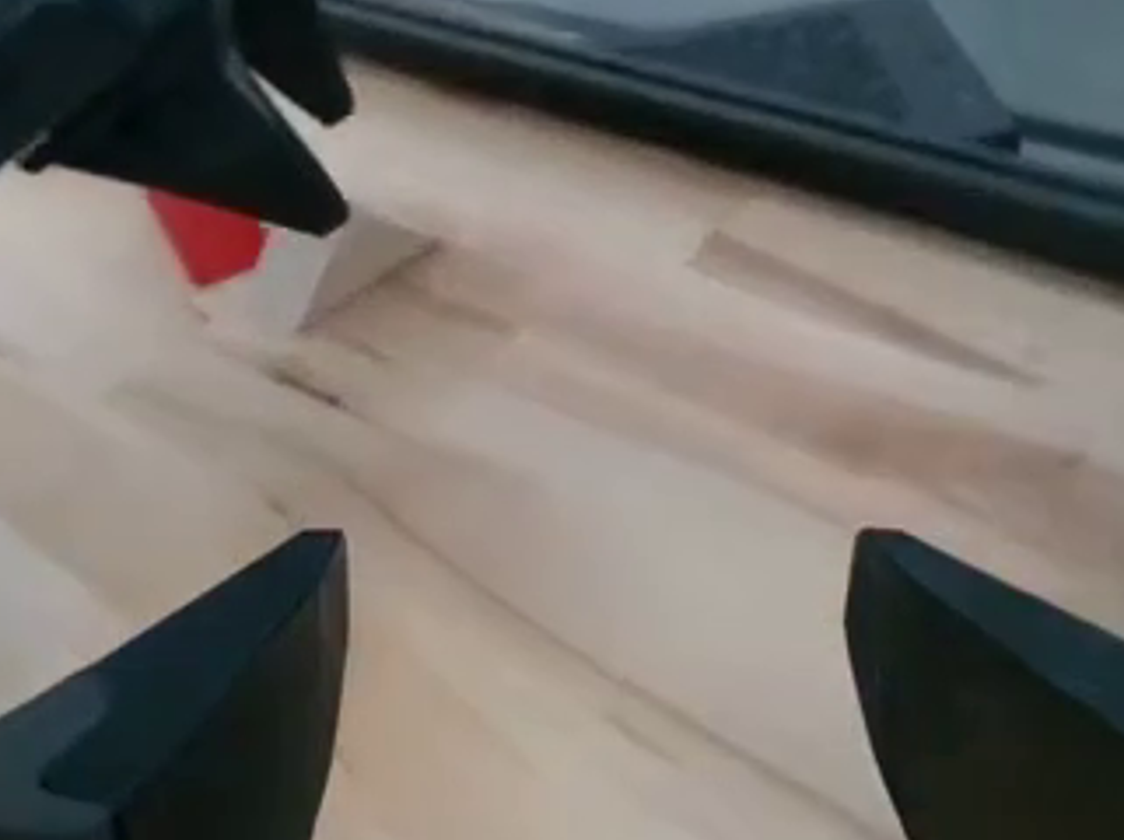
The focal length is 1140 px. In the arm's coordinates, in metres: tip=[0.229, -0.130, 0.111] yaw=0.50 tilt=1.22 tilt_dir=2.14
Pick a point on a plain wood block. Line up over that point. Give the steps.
Plain wood block: pixel (299, 278)
Spot straight below the gripper: below the image
Error right in the image ≈ -0.097 m
Error up in the image ≈ 0.226 m
Image right, in the arm's axes = (cos(yaw), sin(yaw)) = (cos(0.50), sin(0.50)) = (0.878, 0.479)
Image up, in the arm's axes = (-sin(yaw), cos(yaw)) = (-0.479, 0.878)
Move = error right × image right + error up × image up = -0.097 × (0.878, 0.479) + 0.226 × (-0.479, 0.878) = (-0.193, 0.152) m
New position = tip + move = (0.229, -0.130) + (-0.193, 0.152) = (0.036, 0.022) m
Distance to move = √((-0.193)² + 0.152²) = 0.246 m
Lined up already (within 0.02 m)? 0.246 ≥ 0.02, so no
